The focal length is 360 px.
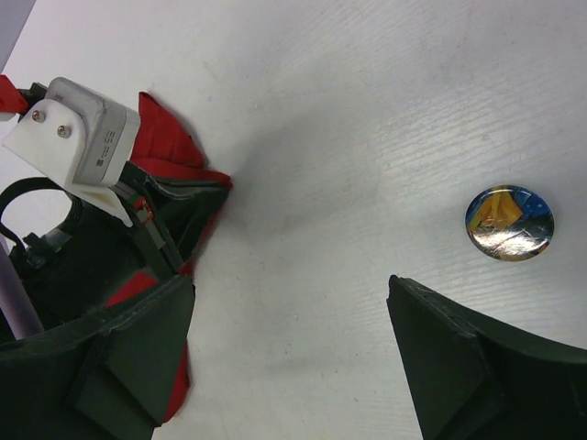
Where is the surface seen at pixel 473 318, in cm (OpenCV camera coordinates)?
(4.6, 2.5, 9.0)

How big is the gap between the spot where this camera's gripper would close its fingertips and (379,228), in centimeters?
11.9

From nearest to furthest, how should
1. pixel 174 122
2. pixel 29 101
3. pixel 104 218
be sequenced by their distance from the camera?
1. pixel 29 101
2. pixel 104 218
3. pixel 174 122

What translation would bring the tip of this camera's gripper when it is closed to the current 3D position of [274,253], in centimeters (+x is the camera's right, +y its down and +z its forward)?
(-1.2, 1.1, 16.1)

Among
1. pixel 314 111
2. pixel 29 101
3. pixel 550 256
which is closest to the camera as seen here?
pixel 29 101

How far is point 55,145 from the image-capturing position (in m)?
0.16

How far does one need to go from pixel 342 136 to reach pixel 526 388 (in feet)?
0.69

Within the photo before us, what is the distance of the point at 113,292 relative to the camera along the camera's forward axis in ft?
0.75

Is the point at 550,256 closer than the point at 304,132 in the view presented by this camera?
Yes

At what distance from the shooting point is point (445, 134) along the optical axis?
0.699ft

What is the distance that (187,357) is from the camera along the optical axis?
423 millimetres

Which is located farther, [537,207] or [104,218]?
[104,218]

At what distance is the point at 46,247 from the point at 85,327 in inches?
6.14

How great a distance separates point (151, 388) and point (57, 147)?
11.8 centimetres

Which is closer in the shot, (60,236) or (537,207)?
(537,207)

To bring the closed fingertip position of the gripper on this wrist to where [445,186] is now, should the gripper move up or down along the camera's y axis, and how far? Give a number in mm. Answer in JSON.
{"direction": "up", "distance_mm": 38}

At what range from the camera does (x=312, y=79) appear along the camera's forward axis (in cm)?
25.8

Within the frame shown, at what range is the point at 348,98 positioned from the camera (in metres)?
0.24

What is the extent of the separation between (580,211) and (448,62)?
0.10m

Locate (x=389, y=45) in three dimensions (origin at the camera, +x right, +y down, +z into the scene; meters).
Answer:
(0.060, -0.107, 0.222)

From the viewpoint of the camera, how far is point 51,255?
204mm

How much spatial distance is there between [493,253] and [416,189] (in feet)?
0.19

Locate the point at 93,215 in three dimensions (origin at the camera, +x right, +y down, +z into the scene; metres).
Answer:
(-0.119, -0.002, 0.215)

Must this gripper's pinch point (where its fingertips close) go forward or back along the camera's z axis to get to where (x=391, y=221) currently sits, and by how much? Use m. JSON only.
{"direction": "forward", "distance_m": 0.094}

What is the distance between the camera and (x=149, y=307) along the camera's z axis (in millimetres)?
100

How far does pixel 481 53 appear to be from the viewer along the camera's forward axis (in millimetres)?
194

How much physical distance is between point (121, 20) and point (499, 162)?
0.39m
